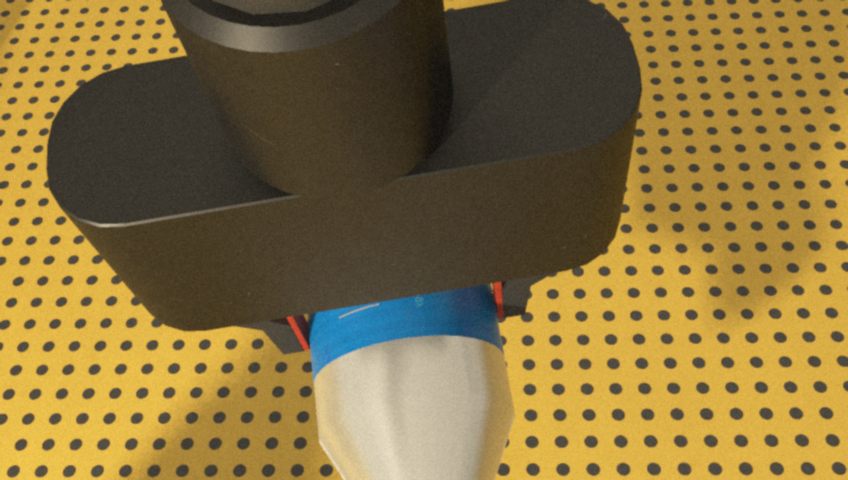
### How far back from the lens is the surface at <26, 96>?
about 24 inches

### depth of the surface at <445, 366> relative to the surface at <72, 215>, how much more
about 3 inches

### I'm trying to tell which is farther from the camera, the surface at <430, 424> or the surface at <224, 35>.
the surface at <430, 424>

